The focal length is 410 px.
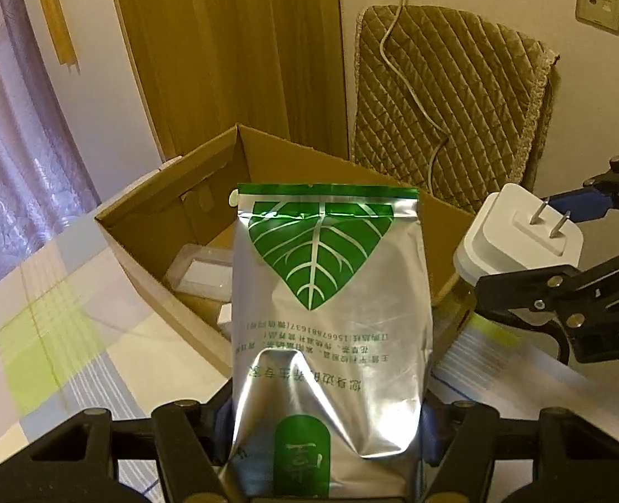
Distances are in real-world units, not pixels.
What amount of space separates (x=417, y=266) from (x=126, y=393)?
0.36 m

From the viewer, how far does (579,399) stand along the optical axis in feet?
1.05

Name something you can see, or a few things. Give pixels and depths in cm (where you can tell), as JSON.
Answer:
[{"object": "adapter", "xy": [524, 235], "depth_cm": 18.4}, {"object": "checked cloth", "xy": [56, 330], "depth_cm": 45.8}, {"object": "quilted chair", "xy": [452, 91], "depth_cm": 70.9}, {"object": "silver foil pouch", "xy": [329, 312], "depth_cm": 13.5}, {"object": "open cardboard box", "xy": [151, 262]}]

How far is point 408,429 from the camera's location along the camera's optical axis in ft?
0.37

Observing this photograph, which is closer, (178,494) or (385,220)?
(178,494)

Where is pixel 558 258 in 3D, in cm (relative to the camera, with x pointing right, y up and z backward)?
(12.2, -0.1, -17.8)

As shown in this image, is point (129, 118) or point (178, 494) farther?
point (129, 118)

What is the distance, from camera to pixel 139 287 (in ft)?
1.45

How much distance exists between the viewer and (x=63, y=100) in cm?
107.7

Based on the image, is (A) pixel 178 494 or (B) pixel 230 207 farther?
(B) pixel 230 207

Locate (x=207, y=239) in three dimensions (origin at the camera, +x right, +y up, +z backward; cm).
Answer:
(-13.4, 1.7, -53.4)

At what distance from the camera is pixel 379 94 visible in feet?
2.72

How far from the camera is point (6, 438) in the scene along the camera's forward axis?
34.9 cm

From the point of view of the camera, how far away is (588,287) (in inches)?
5.12

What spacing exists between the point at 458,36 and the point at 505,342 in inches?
21.85

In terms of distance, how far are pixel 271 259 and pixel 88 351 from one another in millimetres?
392

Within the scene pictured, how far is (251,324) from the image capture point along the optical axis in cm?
13.2

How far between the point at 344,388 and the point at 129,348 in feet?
1.25
